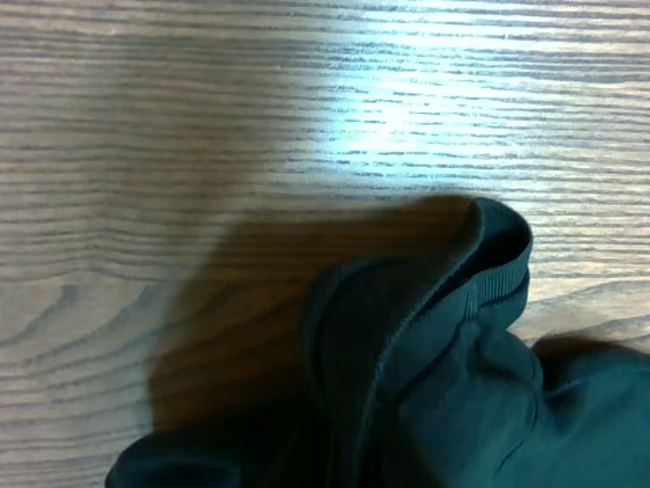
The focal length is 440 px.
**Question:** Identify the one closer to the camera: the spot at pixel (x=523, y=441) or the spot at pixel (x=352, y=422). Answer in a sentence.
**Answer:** Of the spot at pixel (x=523, y=441) and the spot at pixel (x=352, y=422), the camera is closer to the spot at pixel (x=352, y=422).

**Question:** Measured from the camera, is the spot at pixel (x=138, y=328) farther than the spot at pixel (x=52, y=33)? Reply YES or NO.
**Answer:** YES

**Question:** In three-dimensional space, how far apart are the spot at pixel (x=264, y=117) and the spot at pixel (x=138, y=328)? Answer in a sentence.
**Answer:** The actual distance between the spot at pixel (x=264, y=117) and the spot at pixel (x=138, y=328) is close to 9.8 cm.

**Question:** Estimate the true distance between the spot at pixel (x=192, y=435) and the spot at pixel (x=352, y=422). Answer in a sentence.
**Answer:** Between the spot at pixel (x=192, y=435) and the spot at pixel (x=352, y=422), the distance is 13.9 cm.

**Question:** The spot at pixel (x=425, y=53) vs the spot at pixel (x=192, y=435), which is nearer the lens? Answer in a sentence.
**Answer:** Between the spot at pixel (x=425, y=53) and the spot at pixel (x=192, y=435), the lens is nearest to the spot at pixel (x=425, y=53).

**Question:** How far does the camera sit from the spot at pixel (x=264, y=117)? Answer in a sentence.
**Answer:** The spot at pixel (x=264, y=117) lies at roughly 16.1 cm from the camera.

